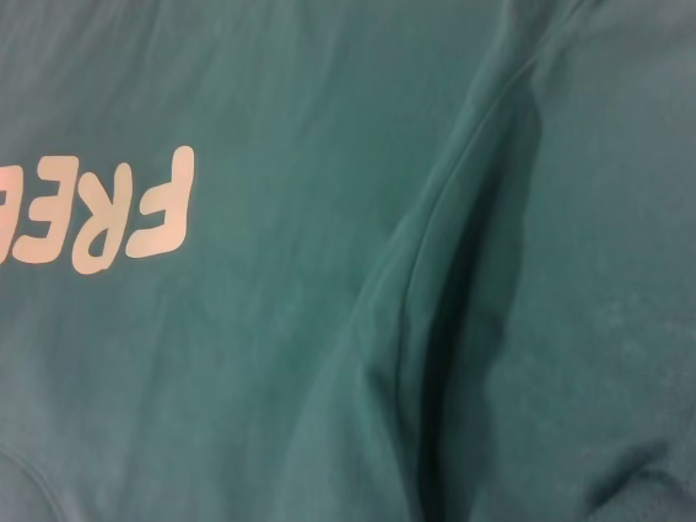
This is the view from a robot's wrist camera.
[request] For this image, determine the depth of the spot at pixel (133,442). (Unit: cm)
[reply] 28.3 centimeters.
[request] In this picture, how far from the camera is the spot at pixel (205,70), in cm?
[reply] 33.1 centimeters.
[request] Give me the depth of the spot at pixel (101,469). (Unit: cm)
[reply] 28.7 centimeters.
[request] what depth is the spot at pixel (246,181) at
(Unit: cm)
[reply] 29.5 centimeters.
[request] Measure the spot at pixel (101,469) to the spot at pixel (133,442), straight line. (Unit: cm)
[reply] 1.8 centimeters.
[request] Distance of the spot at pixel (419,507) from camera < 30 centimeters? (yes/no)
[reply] Yes.
